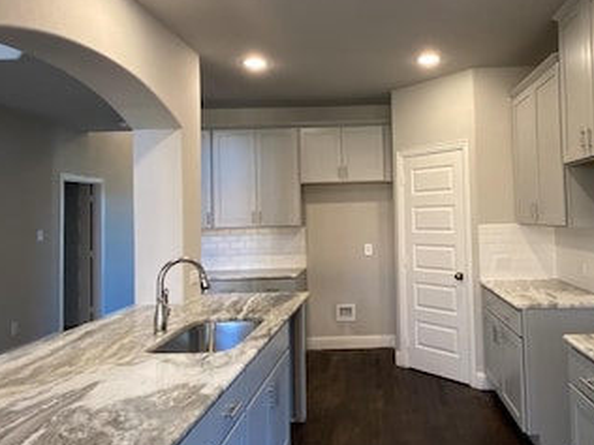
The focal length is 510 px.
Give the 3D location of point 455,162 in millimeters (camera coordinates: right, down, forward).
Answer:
(1399, -526, 4219)

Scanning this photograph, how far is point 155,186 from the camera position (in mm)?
3611

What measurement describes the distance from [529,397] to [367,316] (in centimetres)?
273

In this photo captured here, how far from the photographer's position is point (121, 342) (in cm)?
252

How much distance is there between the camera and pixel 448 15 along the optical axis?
9.59 feet

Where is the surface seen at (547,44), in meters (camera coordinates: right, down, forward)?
(1.83, -1.30, 3.38)

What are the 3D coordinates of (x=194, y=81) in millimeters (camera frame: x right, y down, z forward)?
(-680, -1006, 3728)

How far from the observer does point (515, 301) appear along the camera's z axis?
3065mm

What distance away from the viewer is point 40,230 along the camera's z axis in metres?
6.41

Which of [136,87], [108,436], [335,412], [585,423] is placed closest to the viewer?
[108,436]

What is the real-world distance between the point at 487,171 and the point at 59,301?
5305 millimetres

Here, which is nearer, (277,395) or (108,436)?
(108,436)

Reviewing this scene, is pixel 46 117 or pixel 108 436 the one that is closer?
pixel 108 436

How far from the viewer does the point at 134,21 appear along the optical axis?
2888 mm

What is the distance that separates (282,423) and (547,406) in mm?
1583

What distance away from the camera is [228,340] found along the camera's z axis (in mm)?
2996

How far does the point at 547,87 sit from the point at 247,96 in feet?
9.71

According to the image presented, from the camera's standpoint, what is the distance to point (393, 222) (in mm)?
5480

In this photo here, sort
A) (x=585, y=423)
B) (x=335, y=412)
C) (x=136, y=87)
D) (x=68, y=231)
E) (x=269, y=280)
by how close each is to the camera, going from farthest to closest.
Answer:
(x=68, y=231) > (x=269, y=280) > (x=335, y=412) > (x=136, y=87) > (x=585, y=423)

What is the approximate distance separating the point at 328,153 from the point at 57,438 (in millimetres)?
4123

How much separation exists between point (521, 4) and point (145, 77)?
86.3 inches

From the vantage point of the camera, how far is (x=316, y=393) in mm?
4348

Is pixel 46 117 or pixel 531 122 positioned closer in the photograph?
pixel 531 122
